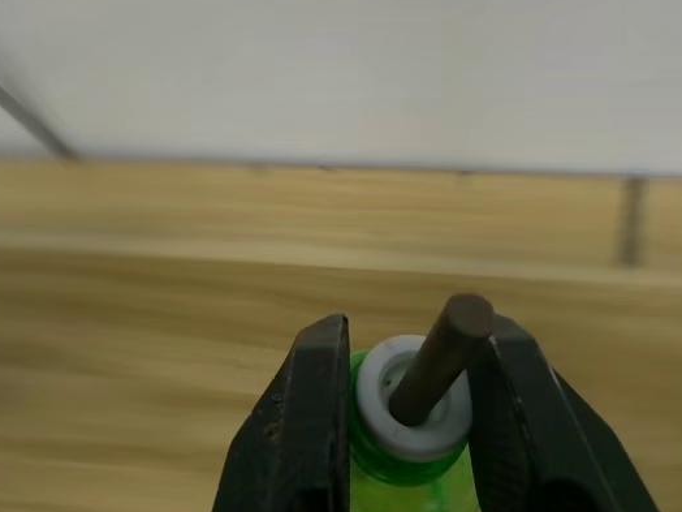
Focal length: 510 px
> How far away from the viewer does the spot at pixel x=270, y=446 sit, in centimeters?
About 6.3 centimeters
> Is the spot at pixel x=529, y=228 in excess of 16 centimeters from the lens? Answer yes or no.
Yes
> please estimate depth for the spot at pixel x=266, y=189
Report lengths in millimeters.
About 285 millimeters
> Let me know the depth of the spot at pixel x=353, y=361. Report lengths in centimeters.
About 8.8 centimeters
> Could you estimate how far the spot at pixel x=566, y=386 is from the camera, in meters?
About 0.069 meters
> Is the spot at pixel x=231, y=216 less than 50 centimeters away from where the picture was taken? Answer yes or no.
Yes
